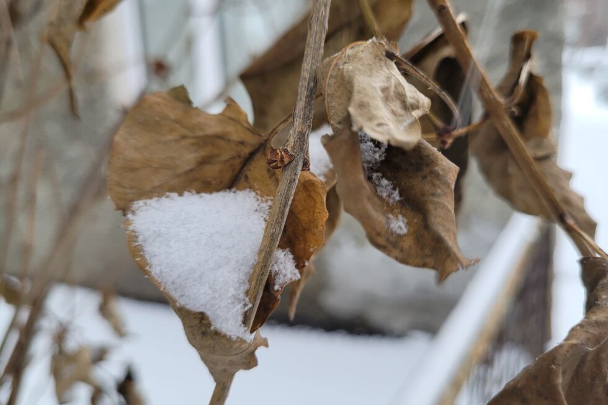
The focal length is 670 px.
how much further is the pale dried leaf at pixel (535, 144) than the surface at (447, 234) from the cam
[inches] approximately 3.3in
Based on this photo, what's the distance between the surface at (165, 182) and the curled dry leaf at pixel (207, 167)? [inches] approximately 0.4in
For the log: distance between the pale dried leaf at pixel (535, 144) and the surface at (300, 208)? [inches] approximately 4.5in
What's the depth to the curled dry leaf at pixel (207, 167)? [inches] approximately 5.6in
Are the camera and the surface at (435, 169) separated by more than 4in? yes
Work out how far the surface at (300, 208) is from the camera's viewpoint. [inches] approximately 5.2in
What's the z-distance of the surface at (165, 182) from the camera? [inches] approximately 5.4in
